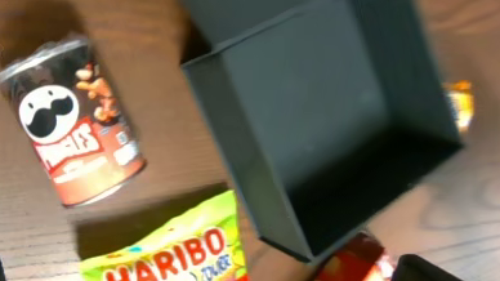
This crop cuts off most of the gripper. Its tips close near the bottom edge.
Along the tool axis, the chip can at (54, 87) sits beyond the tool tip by 18.1 cm.
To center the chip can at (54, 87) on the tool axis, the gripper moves 8.9 cm to the left and 2.3 cm down.
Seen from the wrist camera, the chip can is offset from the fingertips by 8.9 cm to the left.
